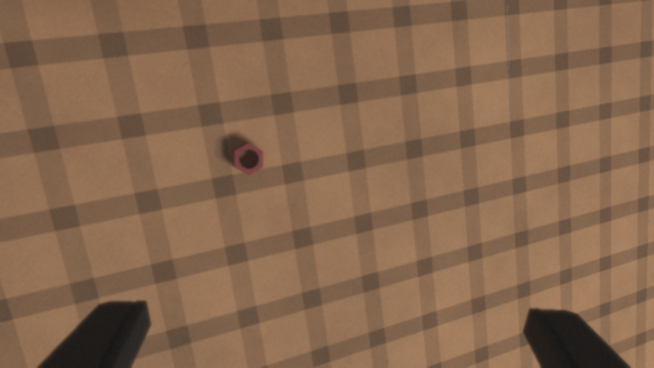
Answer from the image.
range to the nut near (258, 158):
161 mm
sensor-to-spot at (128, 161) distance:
151 mm
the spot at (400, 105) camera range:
180 mm
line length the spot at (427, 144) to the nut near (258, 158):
69 mm
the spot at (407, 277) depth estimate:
195 mm
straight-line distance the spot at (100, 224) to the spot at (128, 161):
22 mm
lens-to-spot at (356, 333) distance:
191 mm
